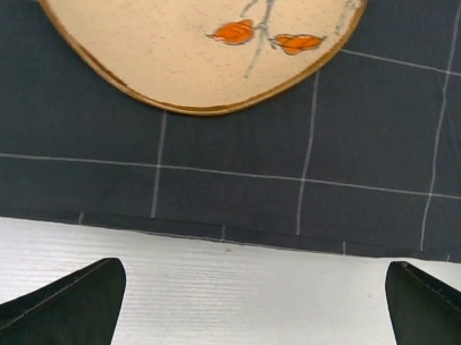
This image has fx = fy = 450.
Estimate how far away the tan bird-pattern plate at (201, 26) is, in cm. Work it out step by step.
Actual span ~ 17.0 cm
Opposite edges: (56, 26), (355, 26)
Span in the image = 355 - 56 = 299 px
Distance from the camera = focal length * actual span / span in the image = 450 * 17.0 / 299 = 25.6 cm
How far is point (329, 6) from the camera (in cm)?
27.4
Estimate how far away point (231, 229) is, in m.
0.29
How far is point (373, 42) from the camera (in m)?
0.30
